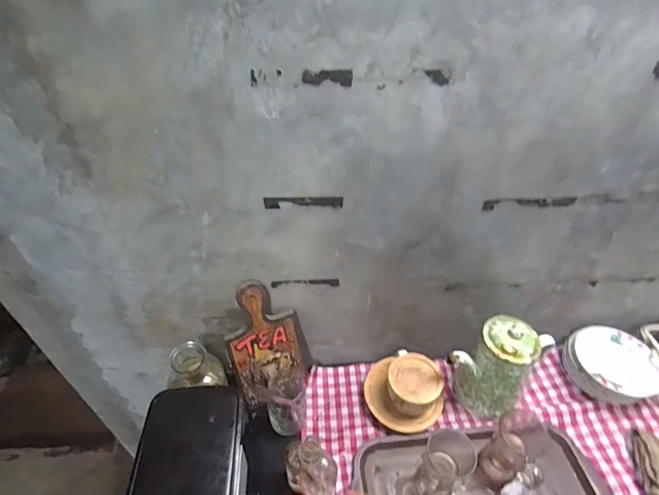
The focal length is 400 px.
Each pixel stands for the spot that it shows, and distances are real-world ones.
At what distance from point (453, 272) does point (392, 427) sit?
33.0 cm

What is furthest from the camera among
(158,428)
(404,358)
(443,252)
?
(404,358)

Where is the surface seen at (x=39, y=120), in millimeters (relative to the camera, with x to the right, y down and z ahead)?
(-379, -166, 505)

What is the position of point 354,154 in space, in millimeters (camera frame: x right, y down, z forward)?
(35, -131, 557)

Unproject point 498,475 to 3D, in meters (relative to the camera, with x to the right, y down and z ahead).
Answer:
(0.314, 0.423, 0.751)

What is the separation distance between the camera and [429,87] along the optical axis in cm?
50.6

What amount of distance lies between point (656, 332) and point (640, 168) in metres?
0.418

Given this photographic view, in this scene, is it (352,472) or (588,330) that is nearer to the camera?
(352,472)

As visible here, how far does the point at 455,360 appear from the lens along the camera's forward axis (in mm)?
716

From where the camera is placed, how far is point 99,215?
0.612 meters

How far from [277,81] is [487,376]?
633 millimetres

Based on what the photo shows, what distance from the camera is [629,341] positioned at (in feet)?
2.745

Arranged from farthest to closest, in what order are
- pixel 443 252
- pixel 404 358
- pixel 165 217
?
pixel 404 358
pixel 443 252
pixel 165 217

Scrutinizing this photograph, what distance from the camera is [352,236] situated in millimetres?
668

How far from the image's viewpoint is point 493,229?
2.225 feet

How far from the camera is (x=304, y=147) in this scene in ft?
1.799

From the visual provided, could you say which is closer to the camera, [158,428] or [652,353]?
[158,428]

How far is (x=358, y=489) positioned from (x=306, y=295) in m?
0.356

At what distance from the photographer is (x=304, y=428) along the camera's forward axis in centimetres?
79.3

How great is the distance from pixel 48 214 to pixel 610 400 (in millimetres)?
1075

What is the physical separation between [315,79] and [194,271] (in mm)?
391

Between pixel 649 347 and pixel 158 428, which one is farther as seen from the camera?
pixel 649 347

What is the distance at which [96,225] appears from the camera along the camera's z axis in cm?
62.6
